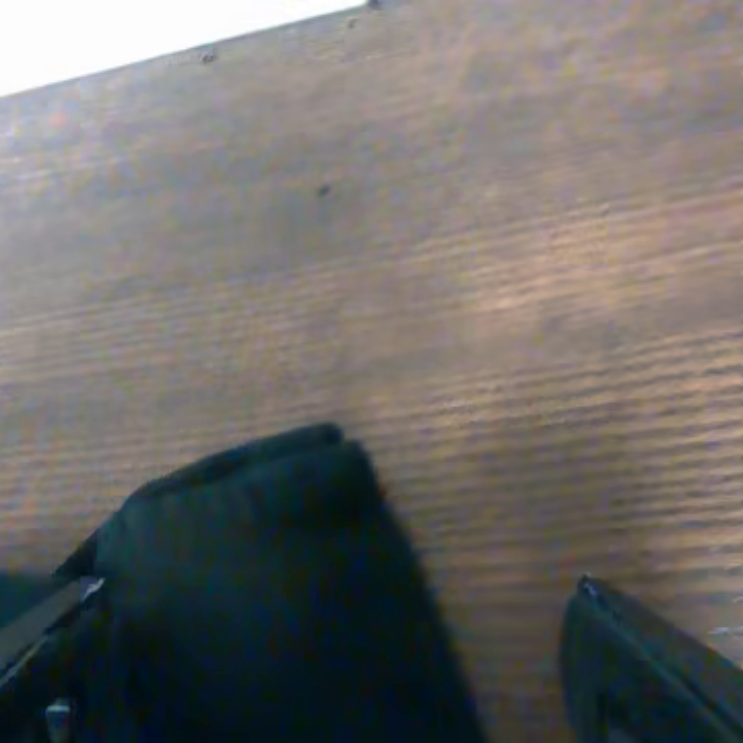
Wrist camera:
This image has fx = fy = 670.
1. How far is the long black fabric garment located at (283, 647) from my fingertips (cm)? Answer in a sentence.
The straight-line distance between the gripper tips and the long black fabric garment located at (283, 647) is 2.0 cm.
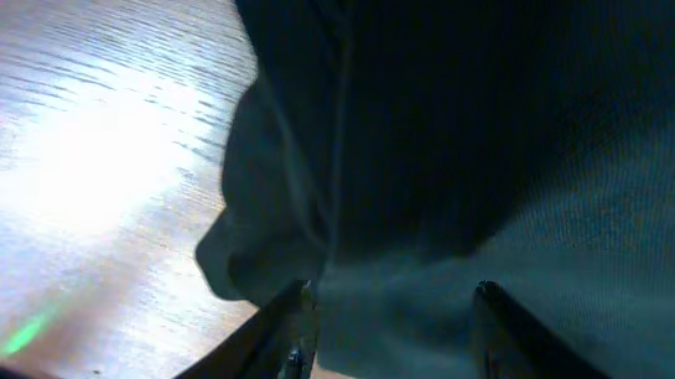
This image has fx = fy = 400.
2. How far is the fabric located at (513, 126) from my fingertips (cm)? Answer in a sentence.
The straight-line distance between the gripper tips and the fabric is 6.4 cm.
